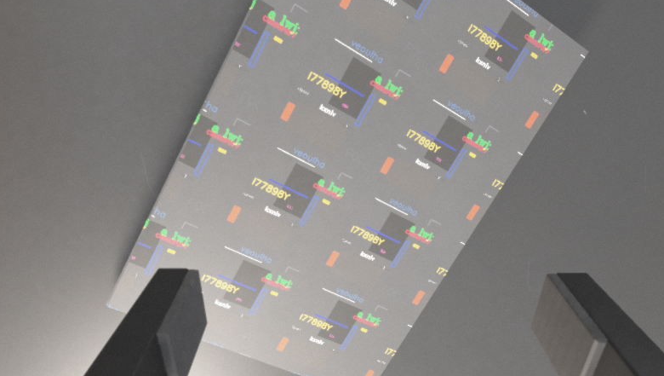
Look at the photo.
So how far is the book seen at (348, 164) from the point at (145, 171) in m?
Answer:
0.09
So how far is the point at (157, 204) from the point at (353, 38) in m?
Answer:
0.11
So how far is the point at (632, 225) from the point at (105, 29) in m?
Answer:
0.30
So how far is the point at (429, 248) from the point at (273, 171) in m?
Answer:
0.09
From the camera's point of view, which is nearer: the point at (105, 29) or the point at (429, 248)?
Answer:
point at (105, 29)
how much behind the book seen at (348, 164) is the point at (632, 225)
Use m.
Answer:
0.05
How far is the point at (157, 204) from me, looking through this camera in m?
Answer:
0.18
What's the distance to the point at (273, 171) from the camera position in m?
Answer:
0.19
